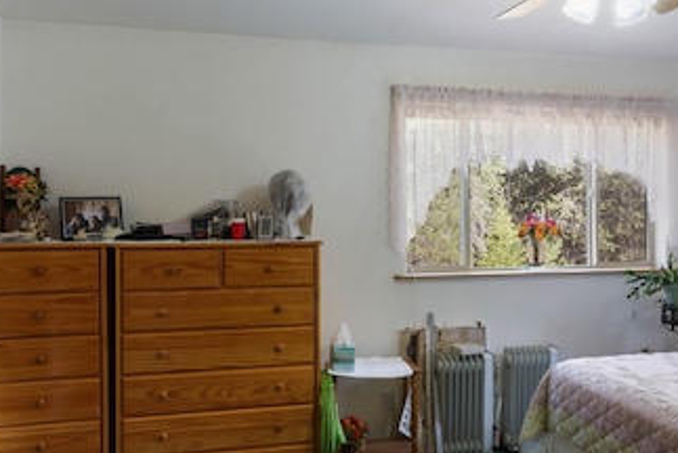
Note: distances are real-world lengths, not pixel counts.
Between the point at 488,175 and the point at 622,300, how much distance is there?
3.98 feet

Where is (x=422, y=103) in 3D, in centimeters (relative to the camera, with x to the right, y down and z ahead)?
(51, -71, 367)

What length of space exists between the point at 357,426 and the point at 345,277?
0.84 metres

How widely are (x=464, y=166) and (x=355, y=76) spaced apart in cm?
83

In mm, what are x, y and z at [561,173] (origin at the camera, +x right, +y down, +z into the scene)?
(1450, -344, 3897)

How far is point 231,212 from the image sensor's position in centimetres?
353

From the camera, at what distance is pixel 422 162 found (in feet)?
12.0

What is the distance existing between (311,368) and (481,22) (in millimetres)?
1984

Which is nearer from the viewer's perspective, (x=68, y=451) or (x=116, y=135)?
(x=68, y=451)

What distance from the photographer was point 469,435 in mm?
3450

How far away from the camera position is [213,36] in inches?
142

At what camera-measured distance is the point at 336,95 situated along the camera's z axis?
3.66m

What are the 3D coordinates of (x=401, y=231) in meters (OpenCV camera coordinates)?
(0.38, 0.04, 3.62)

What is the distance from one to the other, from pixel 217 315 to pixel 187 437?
0.59 m

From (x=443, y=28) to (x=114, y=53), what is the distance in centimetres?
175

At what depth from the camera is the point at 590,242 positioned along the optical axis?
388 centimetres

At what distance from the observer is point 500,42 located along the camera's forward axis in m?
3.58

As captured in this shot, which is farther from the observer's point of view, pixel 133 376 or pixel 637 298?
pixel 637 298

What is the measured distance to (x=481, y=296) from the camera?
3.70 metres

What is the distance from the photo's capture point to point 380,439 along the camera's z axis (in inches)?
140
